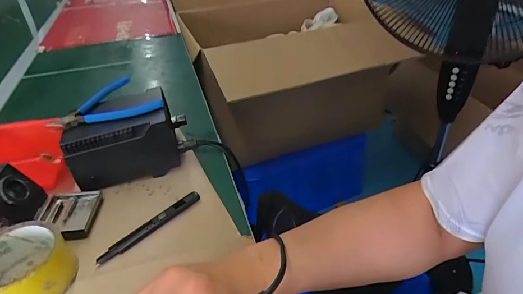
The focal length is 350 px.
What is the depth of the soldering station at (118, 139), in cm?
52.5
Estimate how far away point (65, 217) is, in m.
0.435
